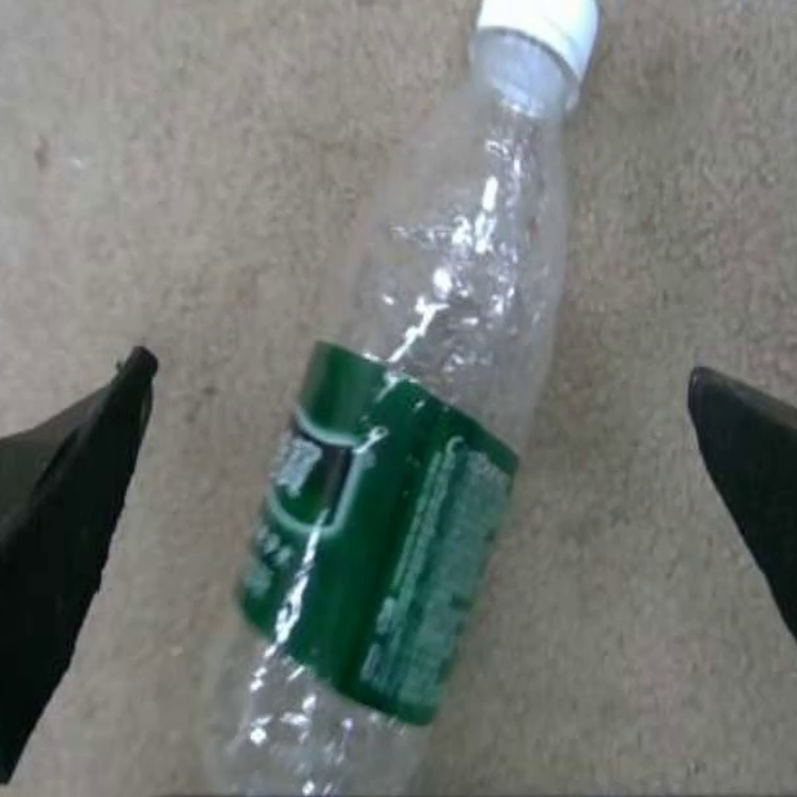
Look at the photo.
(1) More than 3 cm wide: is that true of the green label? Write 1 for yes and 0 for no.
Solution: 1
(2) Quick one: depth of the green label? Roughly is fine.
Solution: 12 cm or so.
